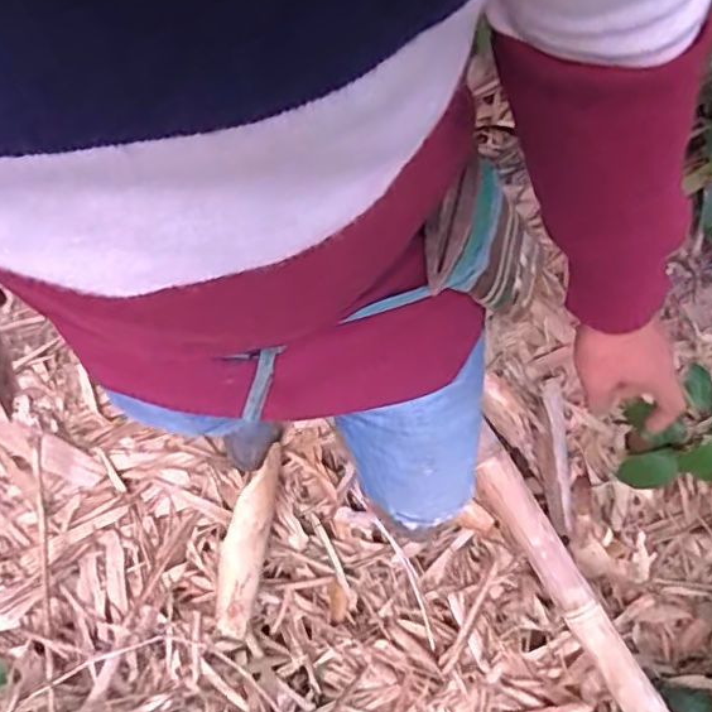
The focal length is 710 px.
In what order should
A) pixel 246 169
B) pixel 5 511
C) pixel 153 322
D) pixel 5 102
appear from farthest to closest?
pixel 5 511 → pixel 153 322 → pixel 246 169 → pixel 5 102

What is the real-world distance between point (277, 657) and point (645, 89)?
51.18 inches

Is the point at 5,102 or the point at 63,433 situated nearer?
the point at 5,102

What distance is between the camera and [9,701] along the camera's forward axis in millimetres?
1154

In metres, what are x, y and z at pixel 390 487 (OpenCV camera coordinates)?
(0.035, 0.135, 0.720)

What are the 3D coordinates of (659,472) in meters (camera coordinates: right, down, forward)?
(0.514, 0.198, 1.194)

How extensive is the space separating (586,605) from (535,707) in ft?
1.753

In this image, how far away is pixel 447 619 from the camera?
4.857 ft

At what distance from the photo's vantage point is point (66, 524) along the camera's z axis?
1.199 m

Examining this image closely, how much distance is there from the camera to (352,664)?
1422mm

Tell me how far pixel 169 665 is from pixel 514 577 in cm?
69.4

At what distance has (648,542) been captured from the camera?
1590 mm

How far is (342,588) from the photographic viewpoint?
1.330m

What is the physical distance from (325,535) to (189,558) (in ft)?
0.815

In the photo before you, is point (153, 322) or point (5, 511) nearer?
point (153, 322)

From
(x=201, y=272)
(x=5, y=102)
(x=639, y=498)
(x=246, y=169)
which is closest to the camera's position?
(x=5, y=102)

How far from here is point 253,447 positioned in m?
1.261

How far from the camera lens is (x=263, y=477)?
3.973 ft

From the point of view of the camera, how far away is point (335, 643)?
1411 mm

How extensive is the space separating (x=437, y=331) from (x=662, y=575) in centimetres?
139.9

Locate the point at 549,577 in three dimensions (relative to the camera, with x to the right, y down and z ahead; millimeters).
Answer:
(338, 387, 1230)

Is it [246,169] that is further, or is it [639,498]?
[639,498]
